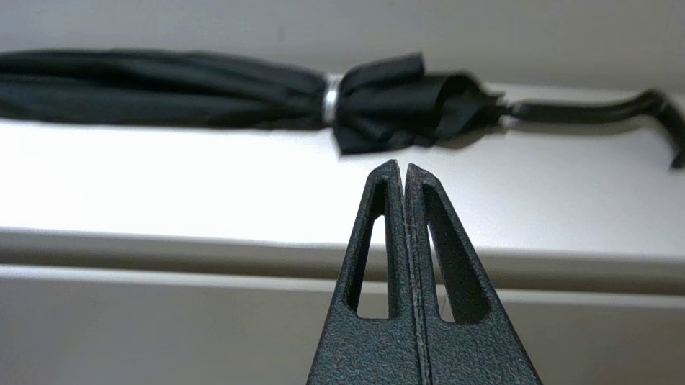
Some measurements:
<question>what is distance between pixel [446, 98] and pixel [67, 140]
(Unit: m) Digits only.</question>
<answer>0.357</answer>
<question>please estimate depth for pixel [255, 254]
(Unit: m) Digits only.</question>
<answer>0.367</answer>
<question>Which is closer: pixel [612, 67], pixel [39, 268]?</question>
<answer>pixel [39, 268]</answer>
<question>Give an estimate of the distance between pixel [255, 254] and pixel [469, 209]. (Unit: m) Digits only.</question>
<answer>0.178</answer>
